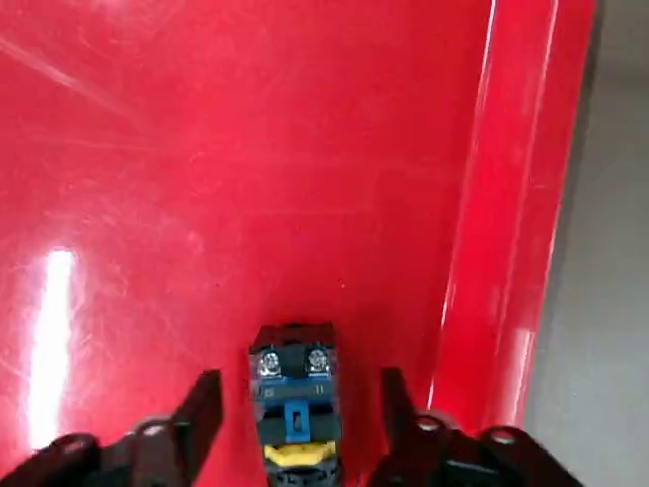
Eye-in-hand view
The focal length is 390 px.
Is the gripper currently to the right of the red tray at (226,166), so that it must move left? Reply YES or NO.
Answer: YES
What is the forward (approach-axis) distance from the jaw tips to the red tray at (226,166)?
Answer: 1.5 centimeters
